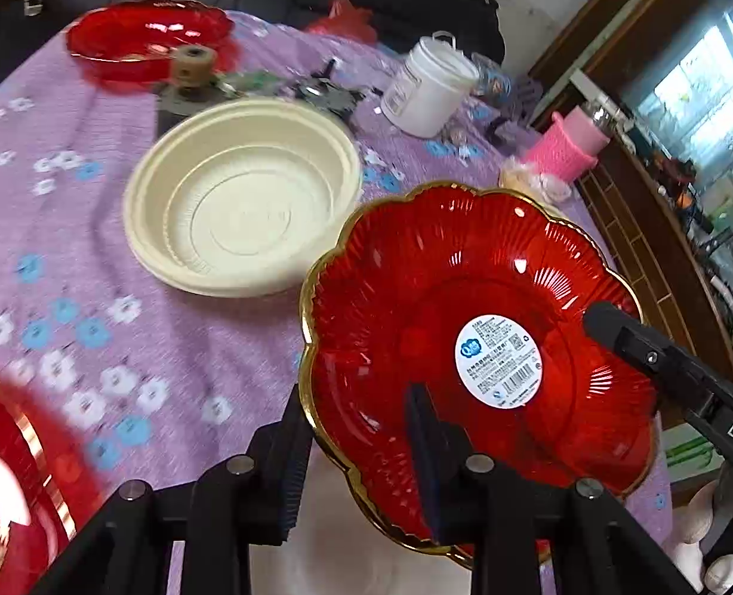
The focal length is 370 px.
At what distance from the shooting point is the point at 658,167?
843 mm

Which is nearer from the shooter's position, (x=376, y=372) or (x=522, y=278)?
(x=376, y=372)

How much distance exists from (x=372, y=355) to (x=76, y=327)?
0.177m

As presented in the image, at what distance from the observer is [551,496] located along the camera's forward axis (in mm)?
66

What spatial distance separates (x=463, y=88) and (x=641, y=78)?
1.372 m

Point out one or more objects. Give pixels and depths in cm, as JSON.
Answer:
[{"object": "purple tablecloth", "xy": [65, 231], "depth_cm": 18.6}, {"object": "cream bowl", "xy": [245, 196], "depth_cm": 24.2}, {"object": "red gold-rimmed flower-shaped plate", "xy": [442, 303], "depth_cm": 17.4}]

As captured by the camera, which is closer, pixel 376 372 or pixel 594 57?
pixel 376 372

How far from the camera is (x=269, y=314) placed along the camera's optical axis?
0.232 metres

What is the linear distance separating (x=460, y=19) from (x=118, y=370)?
1.532m

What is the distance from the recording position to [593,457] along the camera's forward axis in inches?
5.05

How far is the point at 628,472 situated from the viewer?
0.358 feet

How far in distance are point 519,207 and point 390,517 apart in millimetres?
159

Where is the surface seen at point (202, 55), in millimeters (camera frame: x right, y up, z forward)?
(-116, 172, 201)

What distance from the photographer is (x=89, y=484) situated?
13.5 centimetres

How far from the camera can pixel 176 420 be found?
0.576ft

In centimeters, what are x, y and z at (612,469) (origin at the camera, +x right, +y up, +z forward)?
(10.4, -7.2, 11.6)

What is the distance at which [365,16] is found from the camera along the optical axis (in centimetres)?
86.7

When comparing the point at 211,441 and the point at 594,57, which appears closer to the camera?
the point at 211,441
